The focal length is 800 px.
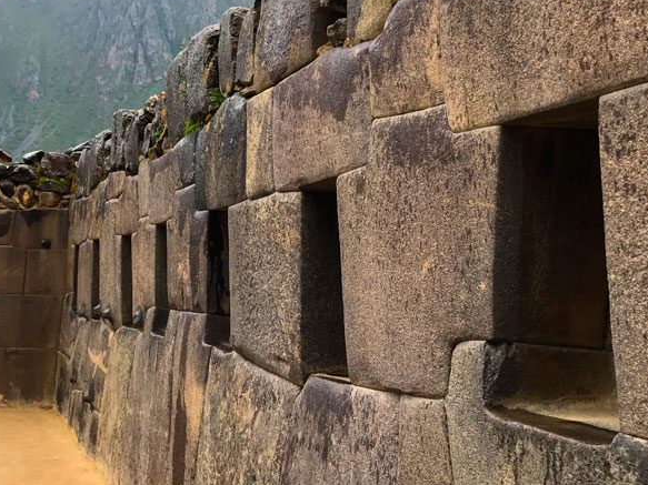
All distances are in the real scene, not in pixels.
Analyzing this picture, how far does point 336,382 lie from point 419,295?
73 cm

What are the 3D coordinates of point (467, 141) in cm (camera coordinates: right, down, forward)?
(37, -26, 208)

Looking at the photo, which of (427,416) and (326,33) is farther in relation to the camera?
(326,33)

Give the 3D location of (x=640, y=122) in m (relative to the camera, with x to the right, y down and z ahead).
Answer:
(0.60, -0.23, 1.56)

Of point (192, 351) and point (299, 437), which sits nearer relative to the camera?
point (299, 437)

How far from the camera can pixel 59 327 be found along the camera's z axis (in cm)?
1047

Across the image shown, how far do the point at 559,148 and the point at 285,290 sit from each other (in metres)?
1.47

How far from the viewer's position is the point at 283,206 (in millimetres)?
3261

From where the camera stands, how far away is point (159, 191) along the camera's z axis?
5485 millimetres

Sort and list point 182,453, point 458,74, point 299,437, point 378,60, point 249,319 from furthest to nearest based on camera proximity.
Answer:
point 182,453
point 249,319
point 299,437
point 378,60
point 458,74

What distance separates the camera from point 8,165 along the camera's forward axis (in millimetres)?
10640

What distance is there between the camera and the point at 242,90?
12.6ft

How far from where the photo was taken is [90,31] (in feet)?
203

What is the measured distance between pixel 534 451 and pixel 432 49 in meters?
1.11

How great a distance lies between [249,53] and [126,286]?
3466 mm

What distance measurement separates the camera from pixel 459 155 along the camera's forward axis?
2.11 meters

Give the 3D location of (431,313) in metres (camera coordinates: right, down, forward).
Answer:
(0.29, 0.19, 2.22)

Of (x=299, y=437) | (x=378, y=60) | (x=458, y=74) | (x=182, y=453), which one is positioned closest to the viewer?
(x=458, y=74)

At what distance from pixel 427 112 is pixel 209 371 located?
2.35 metres

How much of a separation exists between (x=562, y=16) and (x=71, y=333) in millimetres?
8733

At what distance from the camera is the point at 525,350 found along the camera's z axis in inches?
79.8

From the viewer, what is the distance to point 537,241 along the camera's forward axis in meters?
2.04

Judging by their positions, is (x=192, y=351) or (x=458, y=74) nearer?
(x=458, y=74)
